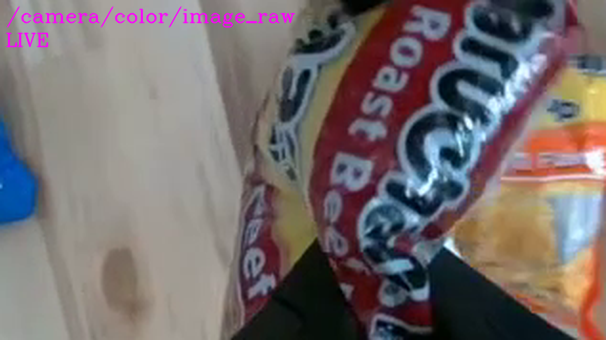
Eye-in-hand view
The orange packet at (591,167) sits 22.1 cm from the camera.
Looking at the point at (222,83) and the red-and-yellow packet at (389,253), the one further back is the point at (222,83).
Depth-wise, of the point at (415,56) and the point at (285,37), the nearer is the point at (415,56).
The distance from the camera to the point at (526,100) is 8.1 cm.
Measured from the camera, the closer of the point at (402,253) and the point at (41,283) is the point at (402,253).
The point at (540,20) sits 7.9 cm from the camera.
